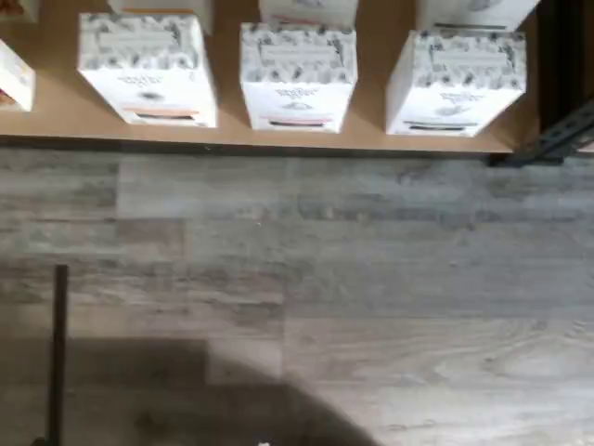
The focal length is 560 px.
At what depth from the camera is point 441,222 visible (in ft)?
2.727

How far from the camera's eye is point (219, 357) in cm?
79.8

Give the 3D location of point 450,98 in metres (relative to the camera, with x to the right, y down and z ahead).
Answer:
(0.161, -0.148, 0.622)

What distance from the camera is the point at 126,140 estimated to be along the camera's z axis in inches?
30.31

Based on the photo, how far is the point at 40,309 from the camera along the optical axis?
0.800 m

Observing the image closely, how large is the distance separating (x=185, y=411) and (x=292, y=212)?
0.320 meters

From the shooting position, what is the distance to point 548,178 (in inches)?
33.03

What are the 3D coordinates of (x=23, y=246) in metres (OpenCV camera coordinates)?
(-0.403, 0.019, 0.808)

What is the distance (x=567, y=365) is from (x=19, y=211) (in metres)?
0.820

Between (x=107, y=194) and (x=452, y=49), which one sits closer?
(x=452, y=49)

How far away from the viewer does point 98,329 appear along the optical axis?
2.622ft

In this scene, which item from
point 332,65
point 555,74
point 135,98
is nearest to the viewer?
point 332,65

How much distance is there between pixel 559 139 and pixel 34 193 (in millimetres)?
721

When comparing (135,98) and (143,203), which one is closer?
(135,98)

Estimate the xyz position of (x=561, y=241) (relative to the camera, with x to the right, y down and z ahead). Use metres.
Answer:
(0.377, 0.011, 0.830)

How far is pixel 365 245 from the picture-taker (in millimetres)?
823

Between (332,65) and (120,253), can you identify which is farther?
(120,253)

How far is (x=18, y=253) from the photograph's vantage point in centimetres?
80.7

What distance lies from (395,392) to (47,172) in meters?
0.593

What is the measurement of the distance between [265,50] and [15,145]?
44.9 cm

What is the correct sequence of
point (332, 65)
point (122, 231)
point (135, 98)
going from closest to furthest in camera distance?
point (332, 65) → point (135, 98) → point (122, 231)

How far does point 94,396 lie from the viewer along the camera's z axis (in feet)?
2.593

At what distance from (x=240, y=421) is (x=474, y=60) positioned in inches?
21.90
